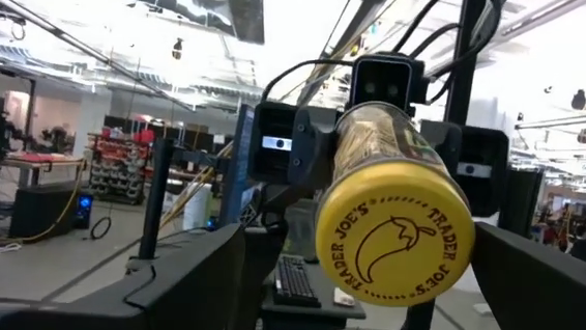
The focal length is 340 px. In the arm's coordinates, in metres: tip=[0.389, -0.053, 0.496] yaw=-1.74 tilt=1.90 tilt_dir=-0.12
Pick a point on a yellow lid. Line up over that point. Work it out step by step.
Yellow lid: at (393, 235)
Spot straight below the gripper: (357, 236)
Error right in the image ≈ 0.010 m
Error up in the image ≈ -0.010 m
Image right, in the arm's axes = (cos(yaw), sin(yaw)) = (cos(-1.74), sin(-1.74)) = (-0.168, -0.986)
Image up, in the arm's axes = (-sin(yaw), cos(yaw)) = (0.986, -0.168)
Move = error right * image right + error up * image up = 0.010 * (-0.168, -0.986) + (-0.010) * (0.986, -0.168) = (-0.012, -0.008) m
Target = tip + move = (0.389, -0.053) + (-0.012, -0.008) = (0.377, -0.061) m
Length of the move = sqrt((-0.012)^2 + (-0.008)^2) = 0.014 m
Lined up before moving (within 0.02 m)? 0.014 < 0.02, so yes
